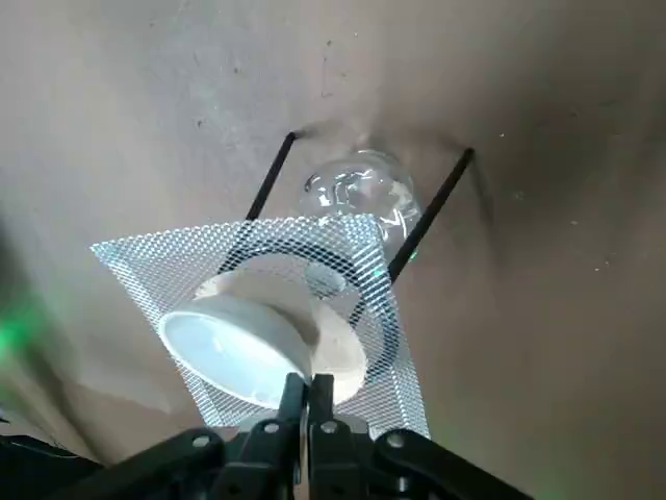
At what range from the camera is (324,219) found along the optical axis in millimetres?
133

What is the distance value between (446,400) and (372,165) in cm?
23.7

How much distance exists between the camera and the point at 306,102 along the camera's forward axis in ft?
0.792

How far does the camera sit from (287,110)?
0.814ft

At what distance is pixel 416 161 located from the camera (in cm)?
24.1

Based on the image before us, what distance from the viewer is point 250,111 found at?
0.257m

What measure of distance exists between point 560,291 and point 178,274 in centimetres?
23.1

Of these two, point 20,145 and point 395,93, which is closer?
point 395,93

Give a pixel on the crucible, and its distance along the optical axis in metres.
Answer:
(233, 350), 0.158 metres

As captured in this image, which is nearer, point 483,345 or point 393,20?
point 393,20

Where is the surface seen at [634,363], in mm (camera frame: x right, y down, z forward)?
(206, 76, 274)

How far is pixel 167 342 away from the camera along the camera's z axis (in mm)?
158

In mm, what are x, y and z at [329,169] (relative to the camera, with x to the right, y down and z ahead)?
(-3, -47, 231)

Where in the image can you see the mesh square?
(365, 244)

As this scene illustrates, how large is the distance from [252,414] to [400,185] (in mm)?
147

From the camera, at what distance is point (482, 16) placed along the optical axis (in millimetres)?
190

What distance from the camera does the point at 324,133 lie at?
249 millimetres

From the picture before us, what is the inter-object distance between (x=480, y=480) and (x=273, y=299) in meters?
0.092

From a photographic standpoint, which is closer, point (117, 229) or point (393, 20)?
point (393, 20)
